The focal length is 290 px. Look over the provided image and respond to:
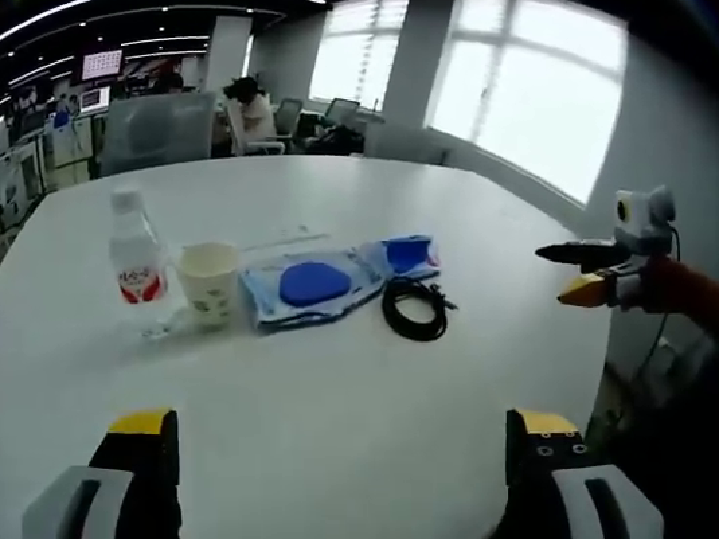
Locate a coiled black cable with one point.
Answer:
(415, 307)

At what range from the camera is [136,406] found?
0.205 metres

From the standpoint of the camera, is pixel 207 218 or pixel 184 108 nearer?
pixel 207 218

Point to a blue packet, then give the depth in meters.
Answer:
(407, 253), 0.519 meters

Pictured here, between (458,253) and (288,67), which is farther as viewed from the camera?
(288,67)

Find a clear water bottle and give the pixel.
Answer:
[133, 256]

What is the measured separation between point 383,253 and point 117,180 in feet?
2.817

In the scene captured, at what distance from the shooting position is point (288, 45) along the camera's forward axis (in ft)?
13.244

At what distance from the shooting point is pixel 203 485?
170 millimetres

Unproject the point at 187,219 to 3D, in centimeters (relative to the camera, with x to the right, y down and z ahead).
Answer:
(-35.7, -10.7, 51.3)

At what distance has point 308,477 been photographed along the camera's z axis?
0.676 ft

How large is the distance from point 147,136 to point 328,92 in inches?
142.98

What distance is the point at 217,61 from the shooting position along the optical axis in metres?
3.851

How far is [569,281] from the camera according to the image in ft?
2.217

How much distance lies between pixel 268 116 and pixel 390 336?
2445 mm

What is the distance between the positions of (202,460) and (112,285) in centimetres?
31.4

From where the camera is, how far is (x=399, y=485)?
21.3 cm

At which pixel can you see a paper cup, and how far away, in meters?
(210, 278), 0.275 meters

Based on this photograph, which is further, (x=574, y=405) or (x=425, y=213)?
(x=425, y=213)

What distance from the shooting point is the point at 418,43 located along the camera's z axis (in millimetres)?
2317

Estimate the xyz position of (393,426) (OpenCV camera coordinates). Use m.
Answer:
(0.036, 0.165, 0.268)
